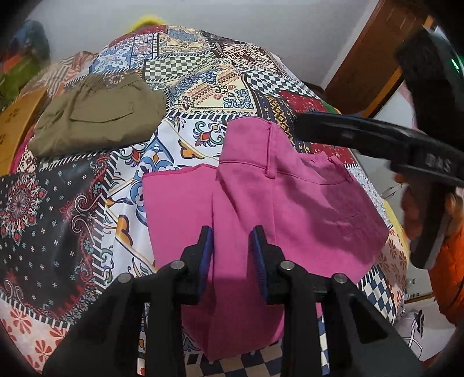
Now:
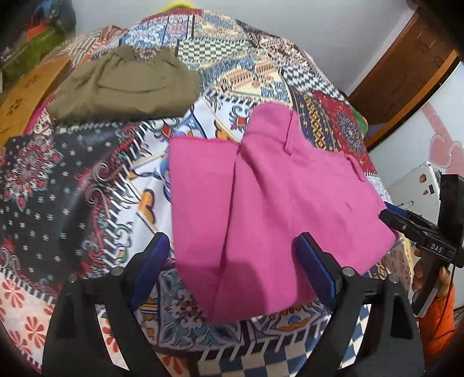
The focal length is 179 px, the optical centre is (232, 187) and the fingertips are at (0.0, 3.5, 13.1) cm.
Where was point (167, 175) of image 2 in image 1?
[139, 200]
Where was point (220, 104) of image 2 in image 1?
[183, 122]
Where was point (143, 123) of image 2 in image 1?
[114, 152]
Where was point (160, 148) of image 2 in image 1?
[132, 174]
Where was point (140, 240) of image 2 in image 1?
[120, 261]
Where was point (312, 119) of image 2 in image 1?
[278, 121]
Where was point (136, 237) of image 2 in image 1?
[116, 259]
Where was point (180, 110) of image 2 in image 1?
[147, 134]
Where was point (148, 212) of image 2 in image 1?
[125, 235]
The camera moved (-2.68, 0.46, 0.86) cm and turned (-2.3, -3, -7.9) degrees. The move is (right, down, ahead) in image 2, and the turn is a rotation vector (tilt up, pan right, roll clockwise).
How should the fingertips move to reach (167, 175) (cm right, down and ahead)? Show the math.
Match in image 1: (139, 200)
Lens distortion: too large to triangulate
Depth by eye ≈ 16.0 cm
Right of the camera ≈ -6.1 cm
Down from the camera ≈ -1.1 cm
From the fingertips = (right, down, depth) - fingertips = (-6.1, -1.1, 16.0) - (0.0, 3.5, 13.1) = (-6.1, -4.6, 2.9) cm
Between the fingers? no
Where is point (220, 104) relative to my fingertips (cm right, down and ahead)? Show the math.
Match in image 1: (183, 122)
Lens distortion: too large to triangulate
Depth by eye ≈ 22.2 cm
Right of the camera ≈ -1.7 cm
Down from the camera ≈ -11.1 cm
From the fingertips = (right, down, depth) - fingertips = (-1.7, -11.1, 22.2) - (0.0, 3.5, 13.1) = (-1.7, -14.6, 9.1) cm
Between the fingers? no
